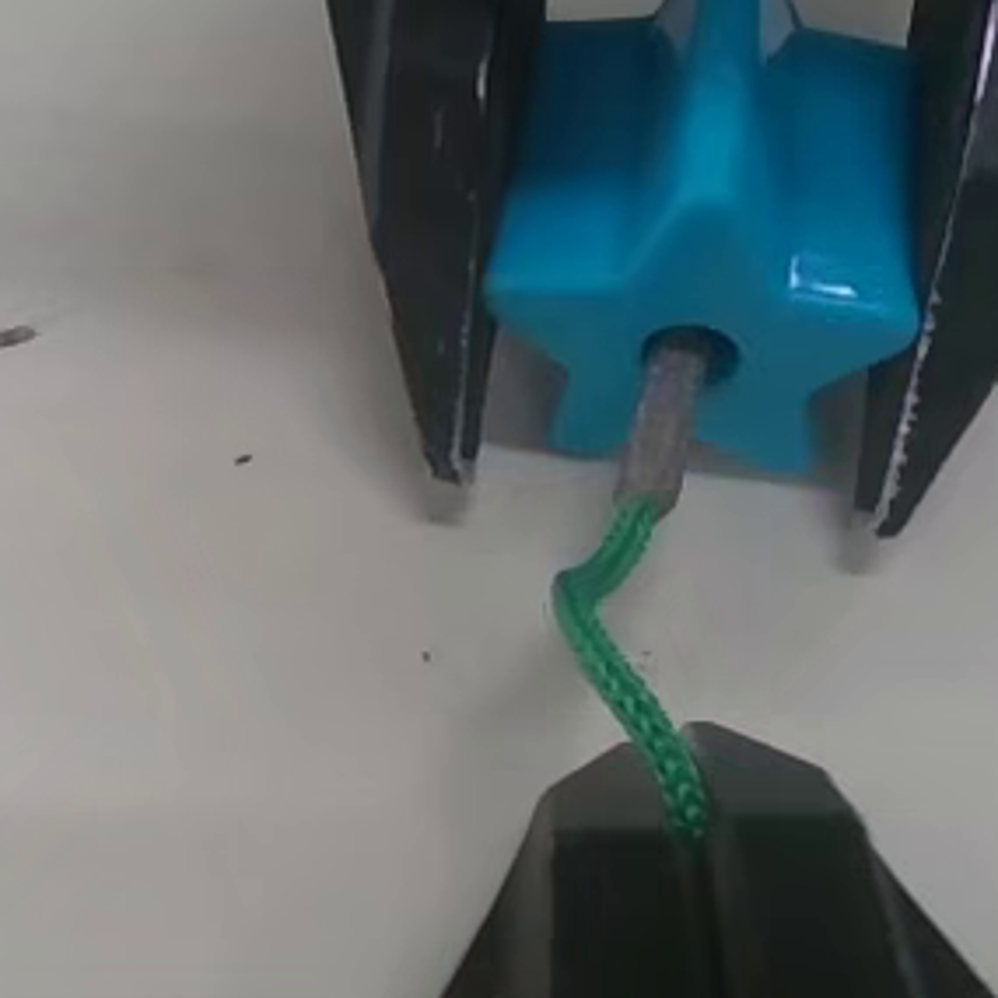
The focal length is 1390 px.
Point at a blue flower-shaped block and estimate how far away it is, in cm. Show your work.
Position in the image: (712, 166)
Endpoints: (517, 174), (908, 208)
Size in pixels = √((908 − 517)² + (208 − 174)²) = 392 px
Actual size ≈ 2.9 cm
Distance from the camera = focal length × actual size ÷ size in pixels = 1390 × 2.9 ÷ 392 = 10.3 cm
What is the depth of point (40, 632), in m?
0.105
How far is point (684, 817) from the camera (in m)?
0.084
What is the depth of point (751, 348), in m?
0.102
